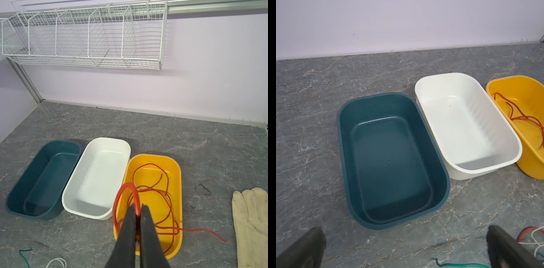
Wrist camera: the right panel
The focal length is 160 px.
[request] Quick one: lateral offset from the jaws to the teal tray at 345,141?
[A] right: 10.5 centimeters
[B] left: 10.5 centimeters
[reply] [B] left: 10.5 centimeters
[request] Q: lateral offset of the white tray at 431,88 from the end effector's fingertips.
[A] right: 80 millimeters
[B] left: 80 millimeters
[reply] [A] right: 80 millimeters
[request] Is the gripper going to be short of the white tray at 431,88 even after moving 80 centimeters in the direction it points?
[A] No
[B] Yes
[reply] [A] No
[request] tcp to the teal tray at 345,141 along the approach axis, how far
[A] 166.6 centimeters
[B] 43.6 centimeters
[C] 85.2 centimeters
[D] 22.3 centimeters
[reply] [D] 22.3 centimeters
